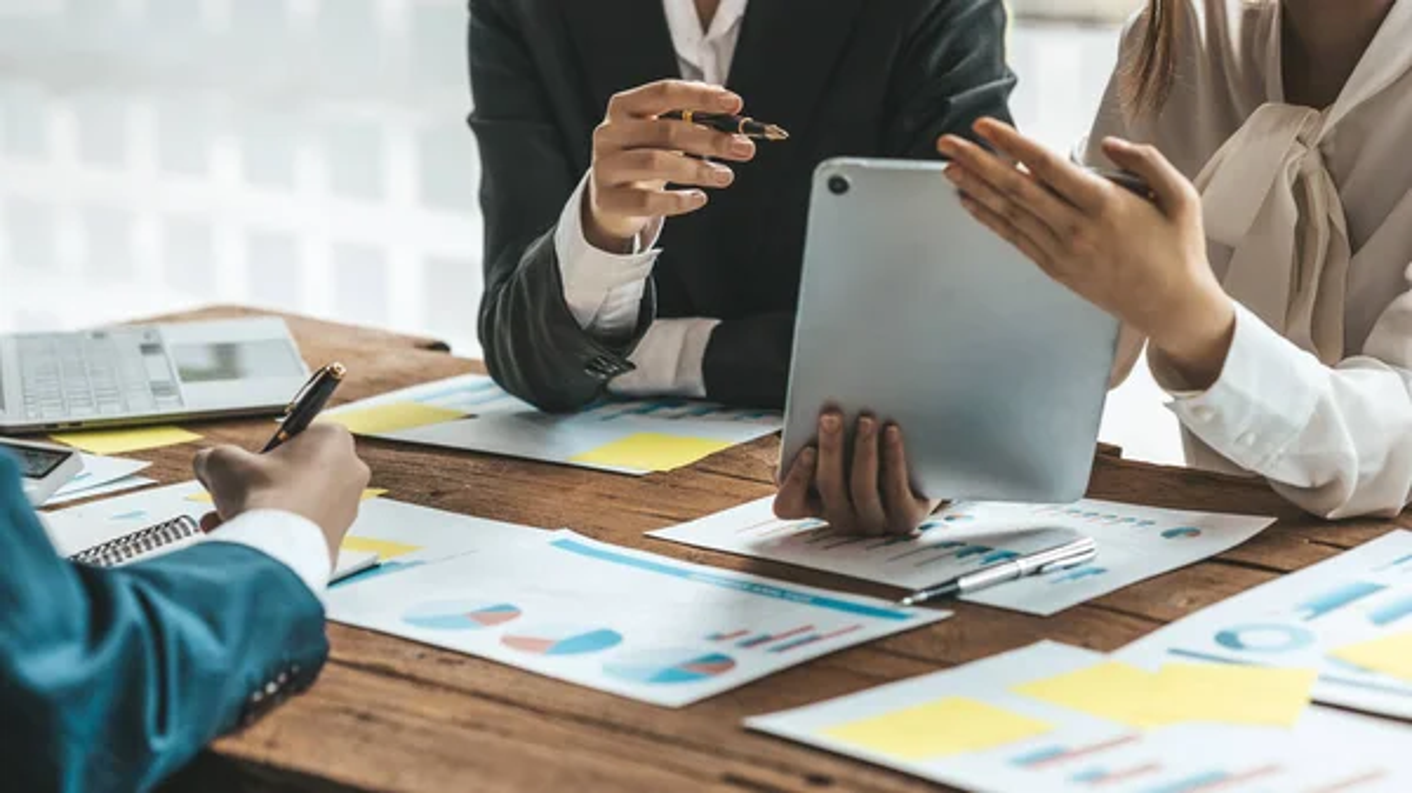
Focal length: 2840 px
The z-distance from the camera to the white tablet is 1.5 m.
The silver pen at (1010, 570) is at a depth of 1.5 m.
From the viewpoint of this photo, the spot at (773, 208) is 2.0 m away.
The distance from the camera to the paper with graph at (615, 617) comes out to 1.4 m.
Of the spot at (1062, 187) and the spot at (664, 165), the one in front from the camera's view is the spot at (1062, 187).
